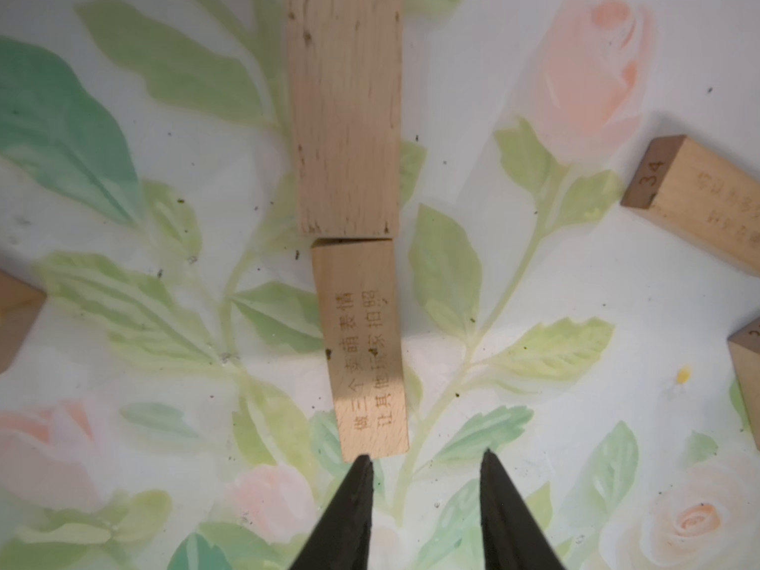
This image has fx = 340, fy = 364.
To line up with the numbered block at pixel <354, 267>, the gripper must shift left.
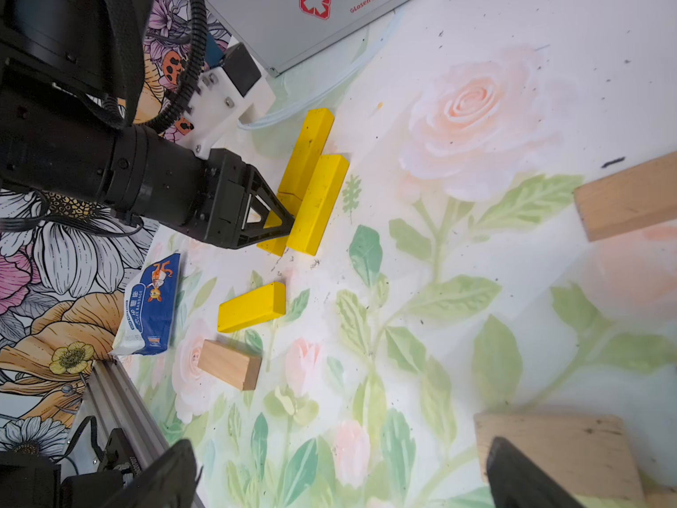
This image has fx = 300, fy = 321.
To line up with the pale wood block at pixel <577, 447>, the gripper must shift right.
